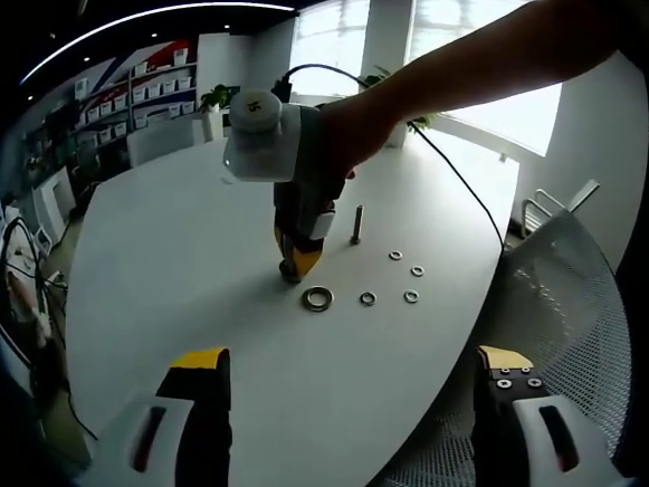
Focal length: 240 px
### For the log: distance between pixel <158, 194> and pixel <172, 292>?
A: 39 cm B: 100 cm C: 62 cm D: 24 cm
A

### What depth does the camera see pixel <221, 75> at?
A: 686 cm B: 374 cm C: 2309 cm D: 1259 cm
B

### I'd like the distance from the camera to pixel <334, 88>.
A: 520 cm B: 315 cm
B

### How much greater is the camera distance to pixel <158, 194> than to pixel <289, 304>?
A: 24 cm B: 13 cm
A

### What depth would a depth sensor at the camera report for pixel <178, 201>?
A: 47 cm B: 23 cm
A

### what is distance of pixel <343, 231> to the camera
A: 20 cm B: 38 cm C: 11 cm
B

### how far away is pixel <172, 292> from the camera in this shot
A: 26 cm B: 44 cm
A

